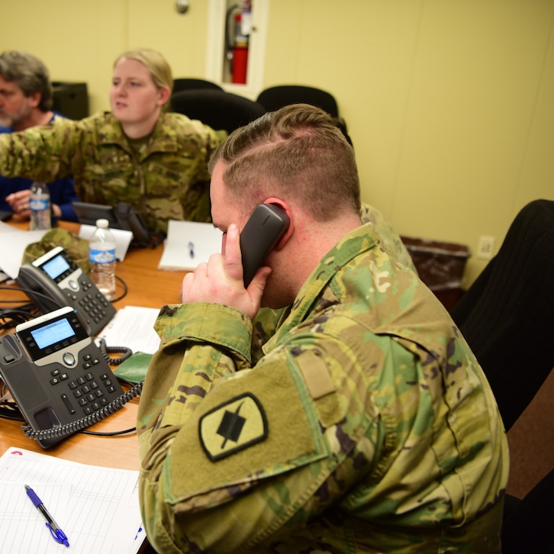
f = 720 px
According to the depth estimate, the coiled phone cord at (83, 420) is 119 centimetres from the camera.
